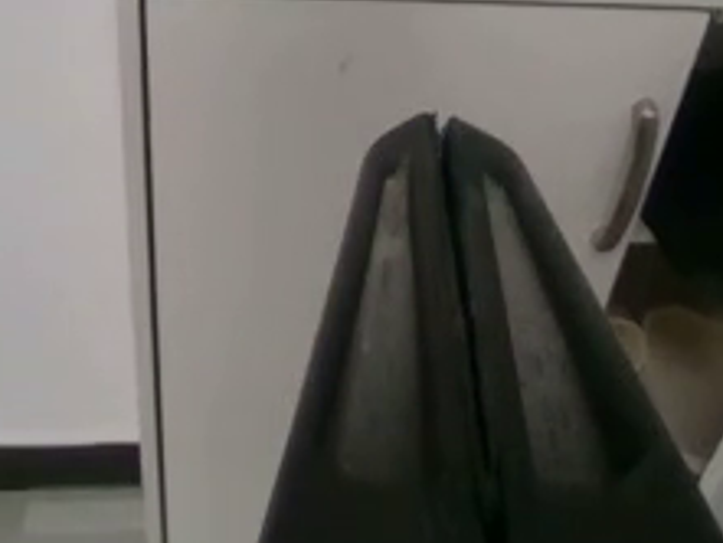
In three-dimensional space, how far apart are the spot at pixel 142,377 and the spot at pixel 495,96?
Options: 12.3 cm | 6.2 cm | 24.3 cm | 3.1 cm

24.3 cm

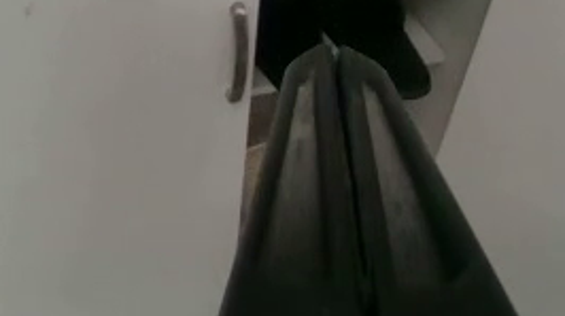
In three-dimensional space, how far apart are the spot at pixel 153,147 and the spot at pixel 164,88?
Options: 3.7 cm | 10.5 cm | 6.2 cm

6.2 cm

